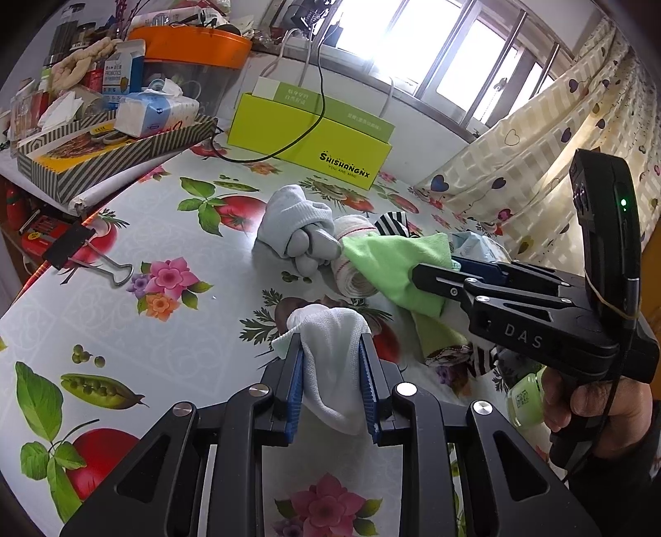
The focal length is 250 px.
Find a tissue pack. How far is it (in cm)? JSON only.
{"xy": [143, 114], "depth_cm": 24.0}
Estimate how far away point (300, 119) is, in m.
0.350
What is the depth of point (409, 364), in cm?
18.5
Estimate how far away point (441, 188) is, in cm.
58.3
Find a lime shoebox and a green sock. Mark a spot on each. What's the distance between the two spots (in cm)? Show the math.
Lime shoebox: pixel (336, 150), depth ≈ 39.1 cm
Green sock: pixel (386, 260), depth ≈ 18.2 cm
Difference across the image ≈ 20.4 cm
Depth difference = 39.1 - 18.2 = 20.9 cm
Distance = √(difference across the image² + depth difference²) = √(20.4² + 20.9²) = 29.2 cm
